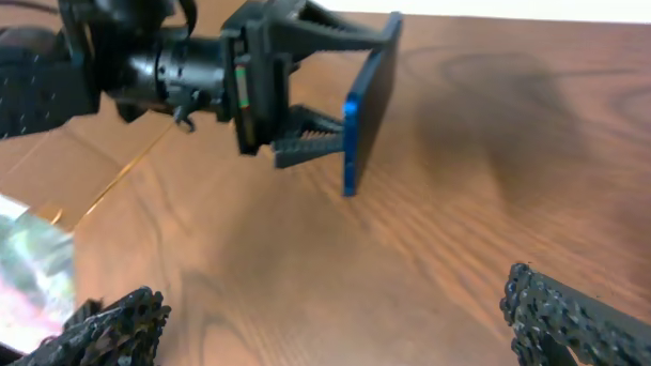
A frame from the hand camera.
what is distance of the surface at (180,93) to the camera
Close to 9.4 in.

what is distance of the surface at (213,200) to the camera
Close to 23.0 in.

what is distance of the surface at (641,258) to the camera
Close to 9.9 in.

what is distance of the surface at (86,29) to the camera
Close to 8.8 in.

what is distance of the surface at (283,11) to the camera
Close to 8.3 in.

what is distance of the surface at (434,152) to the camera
Close to 15.8 in.

